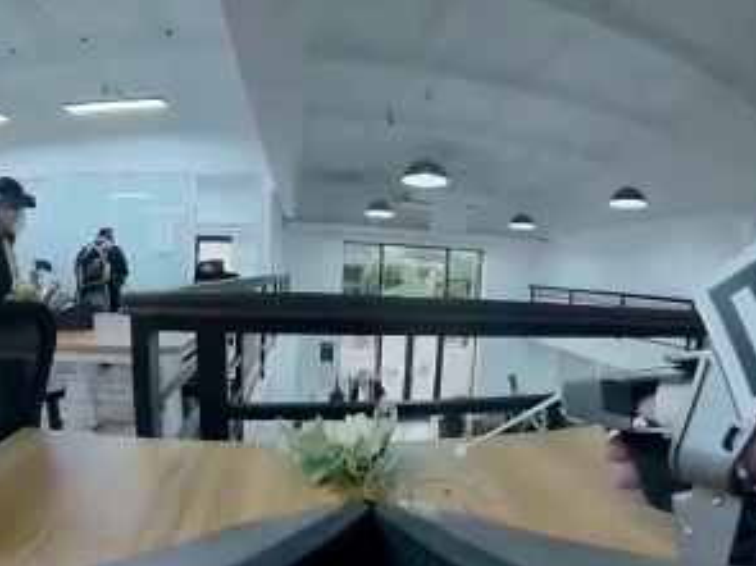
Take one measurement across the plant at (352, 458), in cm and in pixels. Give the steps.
Physical size ~ 16.5 cm
Edges: (293, 458), (398, 458)
Size in pixels = 398 - 293 = 105 px
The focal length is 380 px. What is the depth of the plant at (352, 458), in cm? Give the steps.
Depth = focal length * physical size / size in pixels = 380 * 16.5 / 105 = 59.7 cm
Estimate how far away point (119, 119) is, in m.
4.400
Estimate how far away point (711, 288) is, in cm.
12.6
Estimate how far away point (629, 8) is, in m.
2.738
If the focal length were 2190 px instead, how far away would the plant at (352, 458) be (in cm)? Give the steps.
Depth = focal length * physical size / size in pixels = 2190 * 16.5 / 105 = 344.1 cm
